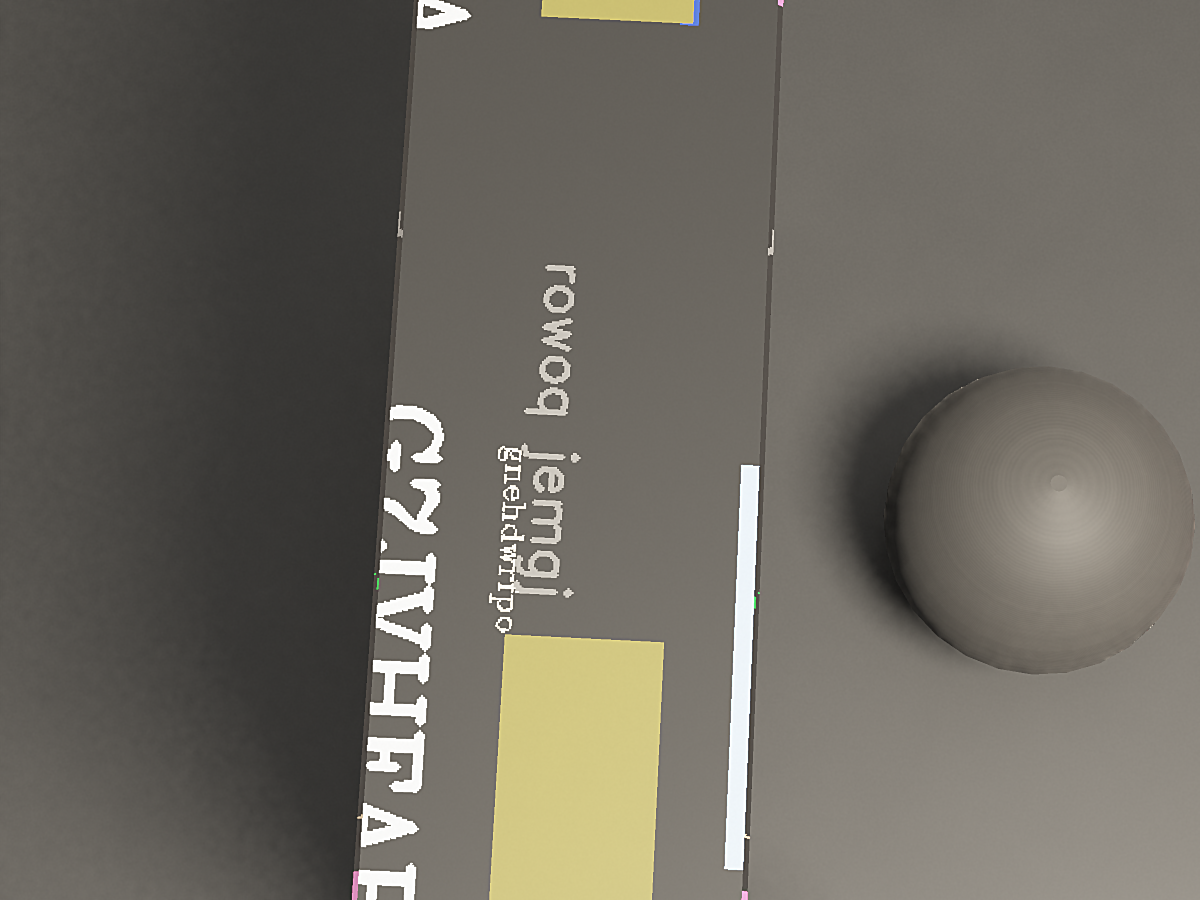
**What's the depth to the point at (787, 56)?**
79.8 cm.

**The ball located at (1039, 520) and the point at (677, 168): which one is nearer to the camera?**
The point at (677, 168).

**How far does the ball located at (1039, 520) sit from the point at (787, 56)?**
15.1 cm.

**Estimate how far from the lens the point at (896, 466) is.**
73.3 cm.

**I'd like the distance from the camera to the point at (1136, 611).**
71.5 cm.

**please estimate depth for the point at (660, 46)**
49.8 cm.

